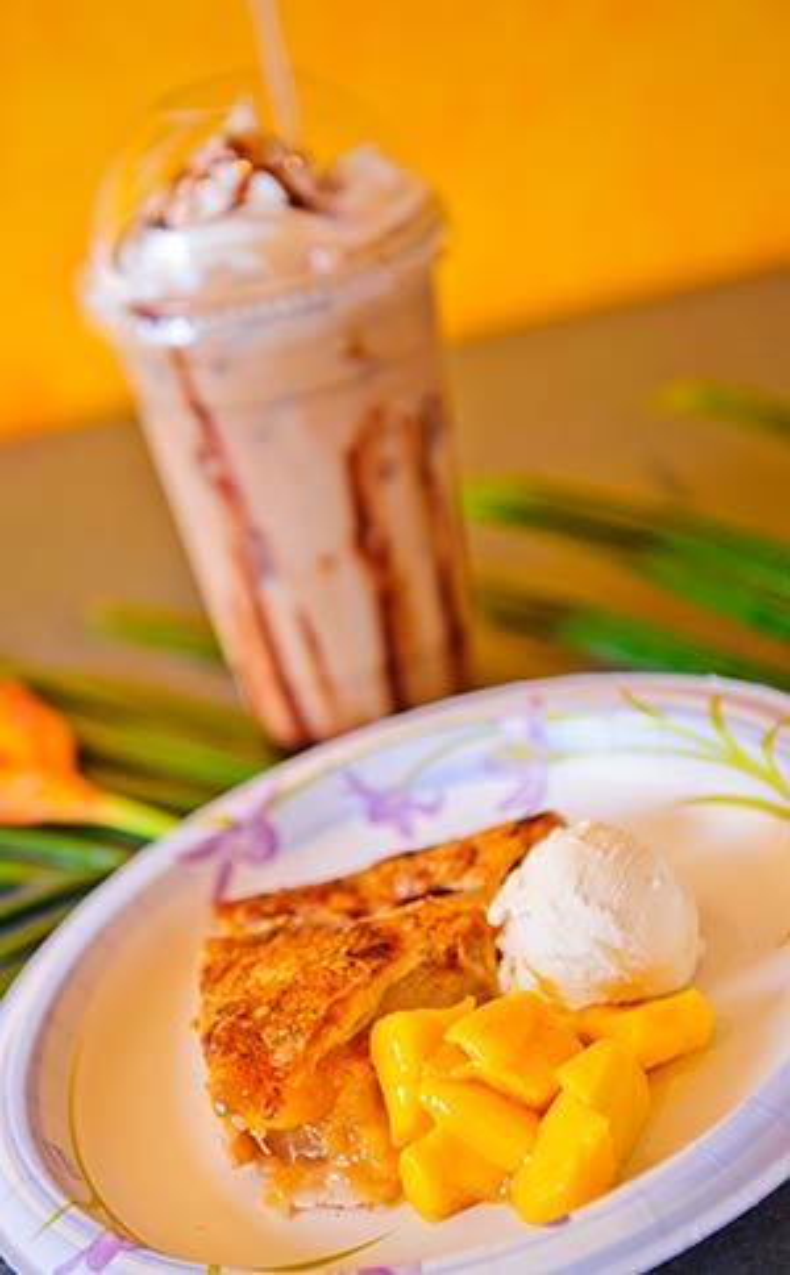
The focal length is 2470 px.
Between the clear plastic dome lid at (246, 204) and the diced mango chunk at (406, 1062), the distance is 24 cm.
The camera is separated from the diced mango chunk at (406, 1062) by 54 cm.
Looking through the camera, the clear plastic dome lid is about 66 cm away.
